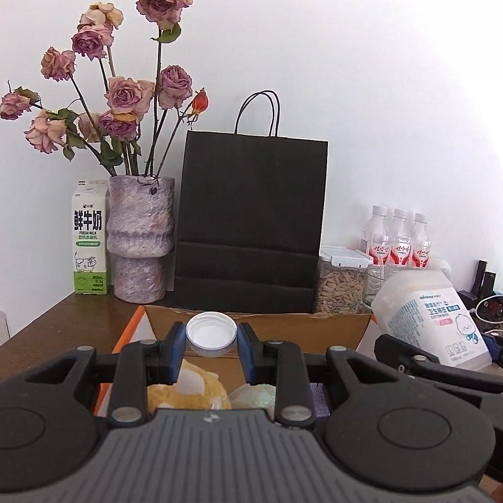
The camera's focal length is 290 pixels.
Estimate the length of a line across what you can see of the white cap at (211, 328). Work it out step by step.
Physical size ≈ 2.5 cm
Edges: (211, 311), (211, 357)
Size in the image = 357 - 311 = 46 px
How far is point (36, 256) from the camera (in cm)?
66.0
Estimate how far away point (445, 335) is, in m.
0.121
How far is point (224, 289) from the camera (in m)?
0.515
